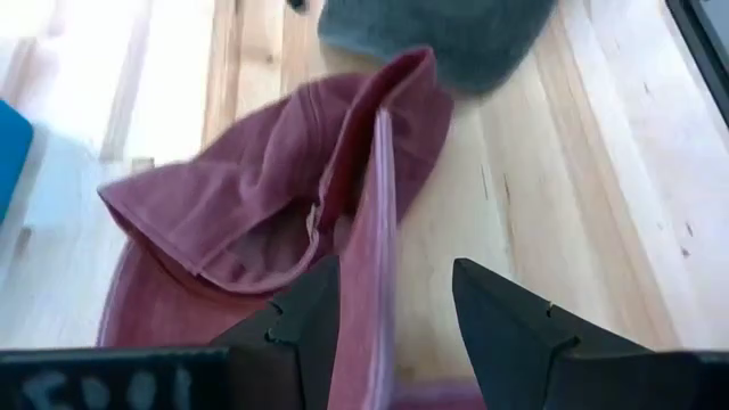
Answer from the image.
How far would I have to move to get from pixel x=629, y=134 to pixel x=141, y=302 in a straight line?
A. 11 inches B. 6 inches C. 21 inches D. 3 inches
A.
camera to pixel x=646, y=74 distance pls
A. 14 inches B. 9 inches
B.
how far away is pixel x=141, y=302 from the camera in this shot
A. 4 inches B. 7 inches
B.
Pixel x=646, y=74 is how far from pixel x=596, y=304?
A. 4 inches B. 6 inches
B.
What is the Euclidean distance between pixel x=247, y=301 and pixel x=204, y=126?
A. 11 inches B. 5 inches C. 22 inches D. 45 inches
B.
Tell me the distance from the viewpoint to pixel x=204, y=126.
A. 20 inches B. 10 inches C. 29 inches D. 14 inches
B.
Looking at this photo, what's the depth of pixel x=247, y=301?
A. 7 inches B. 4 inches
A.
